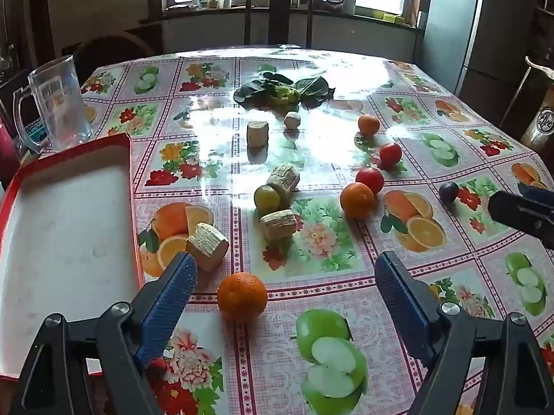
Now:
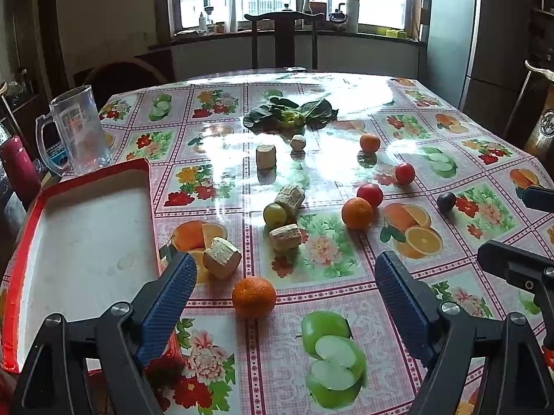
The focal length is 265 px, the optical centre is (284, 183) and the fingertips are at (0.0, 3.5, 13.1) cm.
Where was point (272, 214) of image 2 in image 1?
[263, 197]
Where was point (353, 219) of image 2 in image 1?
[353, 207]
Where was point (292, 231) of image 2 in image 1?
[287, 218]
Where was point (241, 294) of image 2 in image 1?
[229, 292]
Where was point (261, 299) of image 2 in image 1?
[252, 297]
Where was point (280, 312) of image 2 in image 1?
[272, 310]
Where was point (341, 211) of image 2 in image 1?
[339, 197]
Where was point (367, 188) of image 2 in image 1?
[367, 173]
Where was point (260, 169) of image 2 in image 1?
[250, 147]
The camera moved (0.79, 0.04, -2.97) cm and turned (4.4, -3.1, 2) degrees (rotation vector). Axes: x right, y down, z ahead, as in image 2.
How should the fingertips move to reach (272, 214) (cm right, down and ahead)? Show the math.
Match in image 1: (263, 197)
Lens distortion: small
With the camera's turn undone = (263, 197) rotated by (-4.4, 3.1, -2) degrees = (278, 218)
Parallax in x = 278 - 272 = 6 px, too small to triangulate
Depth ~ 28.2 cm
Right of the camera = (x - centre x) * depth / focal length = (272 - 284) * 28.2 / 265 = -1.3 cm
Down from the camera = (y - centre y) * depth / focal length = (214 - 183) * 28.2 / 265 = 3.3 cm
Offset = (right, down, depth) - fingertips = (-1.3, 3.3, 28.2) - (0.0, 3.5, 13.1) = (-1.3, -0.2, 15.1) cm
Between the fingers? no
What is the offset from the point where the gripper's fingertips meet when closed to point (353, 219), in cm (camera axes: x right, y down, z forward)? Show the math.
Match in image 1: (353, 207)
Lens distortion: small
With the camera's turn undone = (353, 207) rotated by (-4.4, 3.1, -2) degrees = (370, 226)
Parallax in x = 370 - 353 = 17 px
Pixels from centre = 370 - 284 = 86 px
Depth = (focal length * move right - pixels from centre * move ahead) / parallax = (265 * 0.79 - 86 * (-2.97)) / 17 = (209.35 - (-255.42)) / 17 = 464.77 / 17 = 27.3 cm
Right of the camera ~ 7.4 cm
Down from the camera ~ 3.9 cm
Offset = (right, down, depth) - fingertips = (7.4, 3.9, 27.3) - (0.0, 3.5, 13.1) = (7.4, 0.4, 14.2) cm
Between the fingers? no
